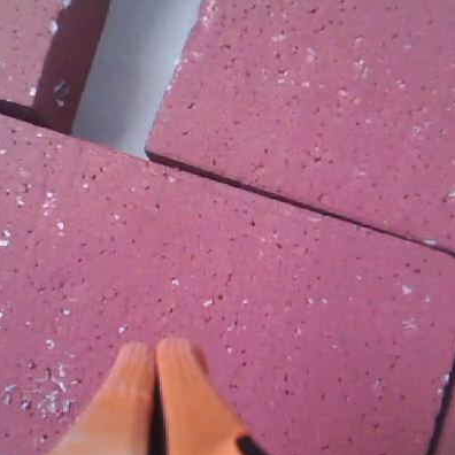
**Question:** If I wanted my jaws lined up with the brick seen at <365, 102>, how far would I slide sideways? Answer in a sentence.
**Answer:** In the left-right direction, the brick seen at <365, 102> is displaced from the claw by 75 mm to the right.

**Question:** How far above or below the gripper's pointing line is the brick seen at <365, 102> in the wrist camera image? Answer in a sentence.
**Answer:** For the arm to point straight at the brick seen at <365, 102>, its up/down shift in the gripper's own frame is 45 mm up.

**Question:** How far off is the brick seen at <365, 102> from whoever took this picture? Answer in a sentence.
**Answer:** In this image, the depth of the brick seen at <365, 102> is roughly 203 mm.

